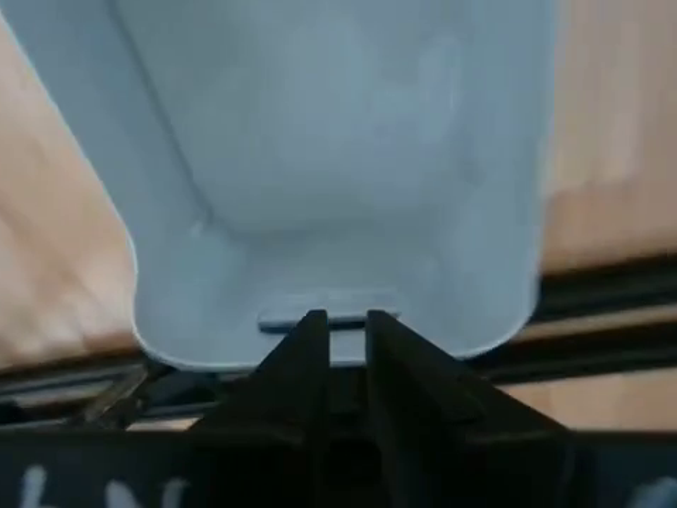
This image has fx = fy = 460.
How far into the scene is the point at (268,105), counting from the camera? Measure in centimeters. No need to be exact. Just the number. 20
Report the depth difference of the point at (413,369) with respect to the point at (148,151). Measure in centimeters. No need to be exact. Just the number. -11
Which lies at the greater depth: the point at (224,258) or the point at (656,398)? point at (656,398)
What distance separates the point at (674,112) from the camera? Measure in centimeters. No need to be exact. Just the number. 19
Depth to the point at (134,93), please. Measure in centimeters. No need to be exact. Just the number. 18
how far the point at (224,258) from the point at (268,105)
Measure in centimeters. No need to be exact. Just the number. 8
